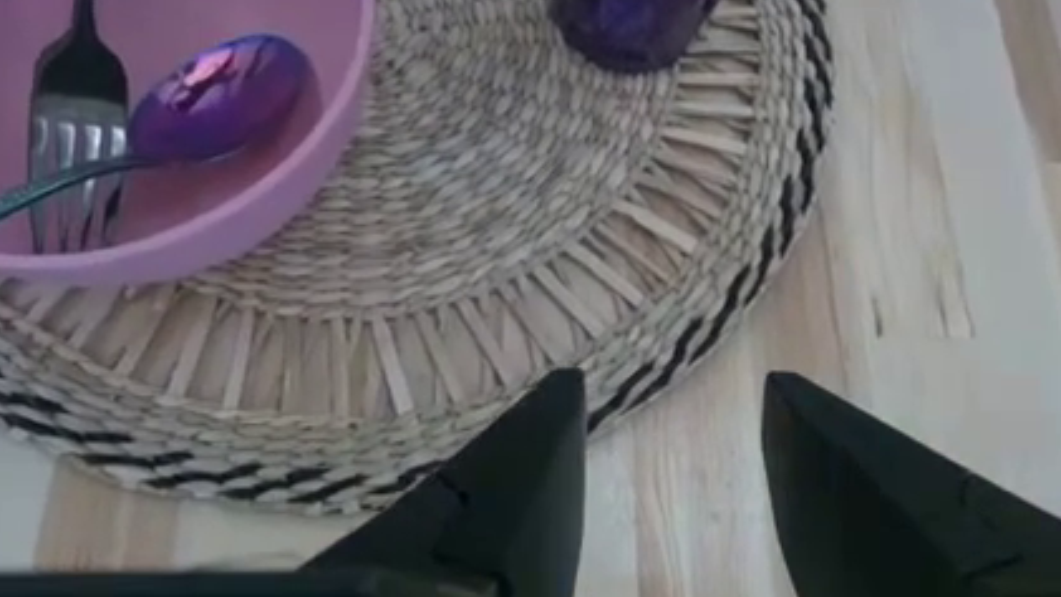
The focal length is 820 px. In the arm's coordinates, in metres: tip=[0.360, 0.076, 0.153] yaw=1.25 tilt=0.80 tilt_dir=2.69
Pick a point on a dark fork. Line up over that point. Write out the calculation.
Dark fork: pixel (81, 89)
Spot straight below the gripper: (565, 542)
Error right in the picture ≈ -0.155 m
Error up in the picture ≈ 0.122 m
Picture right, in the arm's axes = (cos(yaw), sin(yaw)) = (cos(1.25), sin(1.25)) = (0.315, 0.949)
Picture up, in the arm's axes = (-sin(yaw), cos(yaw)) = (-0.949, 0.315)
Move = error right × picture right + error up × picture up = -0.155 × (0.315, 0.949) + 0.122 × (-0.949, 0.315) = (-0.165, -0.109) m
Target = tip + move = (0.360, 0.076) + (-0.165, -0.109) = (0.195, -0.033) m
Distance to move = √((-0.165)² + (-0.109)²) = 0.198 m
Lined up before the move (within 0.02 m)? 0.198 ≥ 0.02, so no
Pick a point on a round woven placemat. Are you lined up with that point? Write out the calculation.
Round woven placemat: pixel (449, 285)
Spot straight below the gripper: (565, 542)
Error right in the picture ≈ -0.042 m
Error up in the picture ≈ 0.083 m
Picture right, in the arm's axes = (cos(yaw), sin(yaw)) = (cos(1.25), sin(1.25)) = (0.315, 0.949)
Picture up, in the arm's axes = (-sin(yaw), cos(yaw)) = (-0.949, 0.315)
Move = error right × picture right + error up × picture up = -0.042 × (0.315, 0.949) + 0.083 × (-0.949, 0.315) = (-0.092, -0.014) m
Target = tip + move = (0.360, 0.076) + (-0.092, -0.014) = (0.268, 0.062) m
Distance to move = √((-0.092)² + (-0.014)²) = 0.093 m
Lined up (within 0.02 m)? 0.093 ≥ 0.02, so no
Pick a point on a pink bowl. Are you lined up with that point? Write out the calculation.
Pink bowl: pixel (46, 8)
Spot straight below the gripper: (565, 542)
Error right in the picture ≈ -0.175 m
Error up in the picture ≈ 0.154 m
Picture right, in the arm's axes = (cos(yaw), sin(yaw)) = (cos(1.25), sin(1.25)) = (0.315, 0.949)
Picture up, in the arm's axes = (-sin(yaw), cos(yaw)) = (-0.949, 0.315)
Move = error right × picture right + error up × picture up = -0.175 × (0.315, 0.949) + 0.154 × (-0.949, 0.315) = (-0.201, -0.118) m
Target = tip + move = (0.360, 0.076) + (-0.201, -0.118) = (0.159, -0.042) m
Distance to move = √((-0.201)² + (-0.118)²) = 0.233 m
Lined up (within 0.02 m)? 0.233 ≥ 0.02, so no
